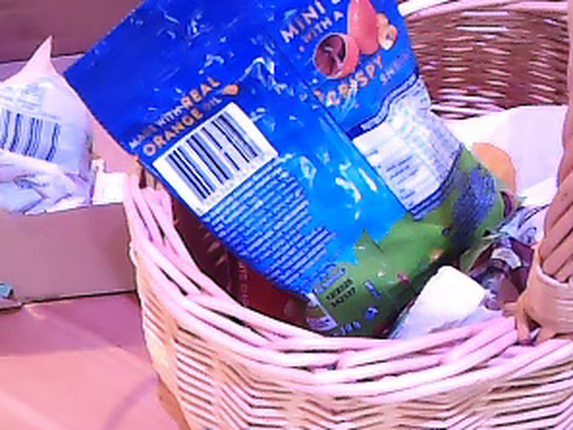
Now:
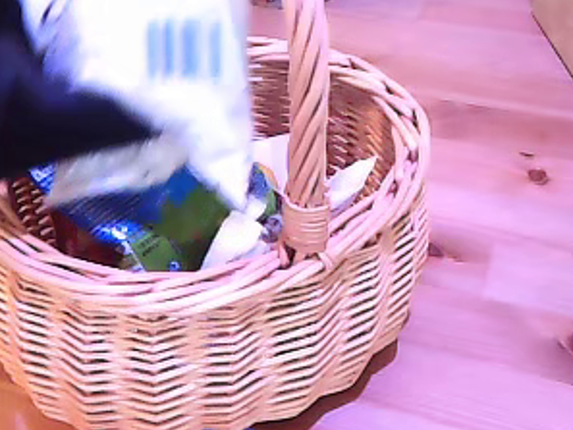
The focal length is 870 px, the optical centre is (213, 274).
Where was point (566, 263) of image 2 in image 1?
out of view
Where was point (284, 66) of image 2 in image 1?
[557, 24]
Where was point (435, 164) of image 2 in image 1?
out of view
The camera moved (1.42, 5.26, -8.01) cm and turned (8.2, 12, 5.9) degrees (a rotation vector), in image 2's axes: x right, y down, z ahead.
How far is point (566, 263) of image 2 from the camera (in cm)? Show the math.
Match in image 1: out of view, so can't triangulate
Depth by eye: about 50.3 cm
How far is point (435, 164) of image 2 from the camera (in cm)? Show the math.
Match in image 1: out of view, so can't triangulate
Depth by eye: about 57.4 cm
